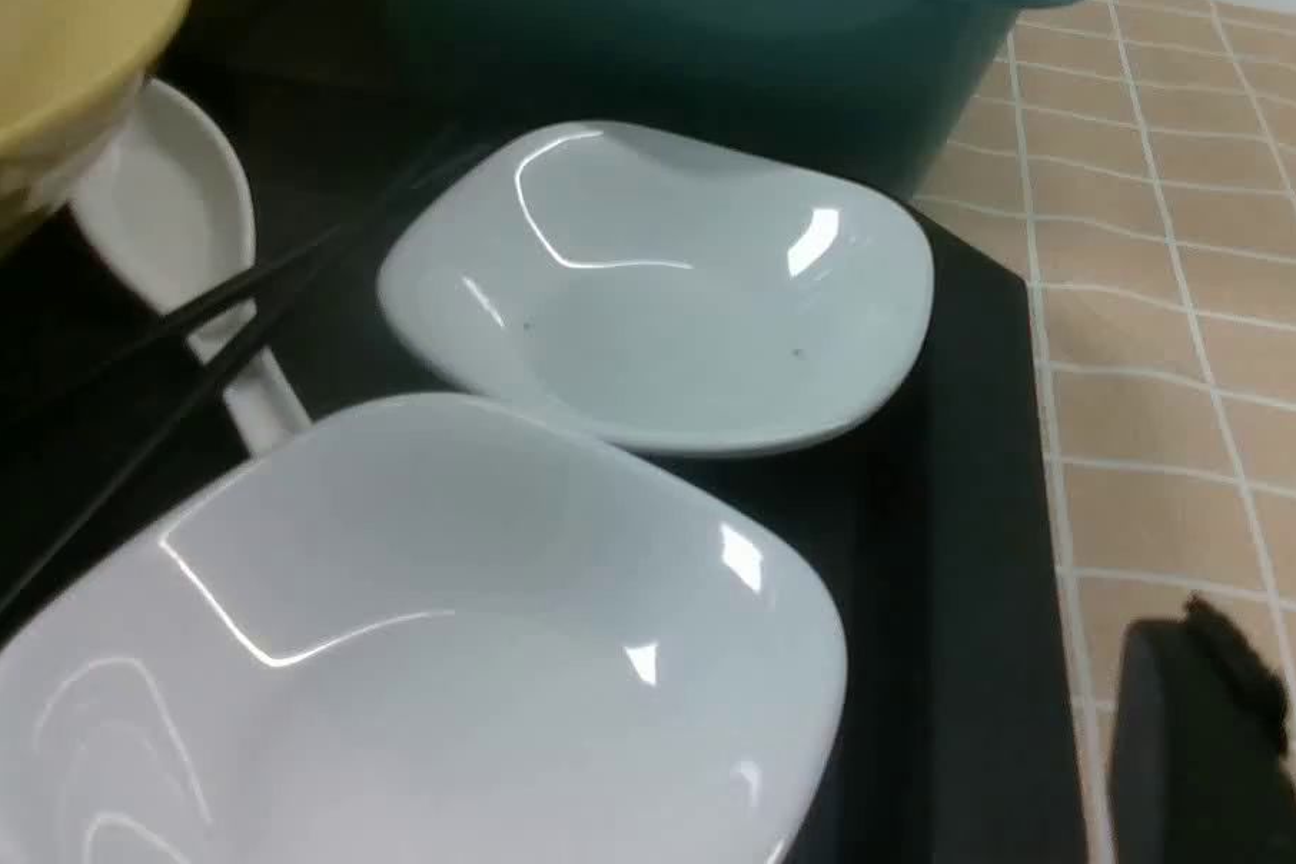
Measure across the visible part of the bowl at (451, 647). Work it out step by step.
Actual size ≈ 14.2 cm
Opposite edges: (25, 628), (840, 628)
Size in the image = 840 - 25 = 815 px
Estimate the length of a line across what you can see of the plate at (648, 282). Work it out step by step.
Actual size ≈ 13.5 cm
Opposite edges: (409, 228), (913, 360)
Size in the image = √((913 - 409)² + (360 - 228)²) = 521 px
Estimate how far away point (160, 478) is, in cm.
29.0
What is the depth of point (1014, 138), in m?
0.507
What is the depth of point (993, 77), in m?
0.545
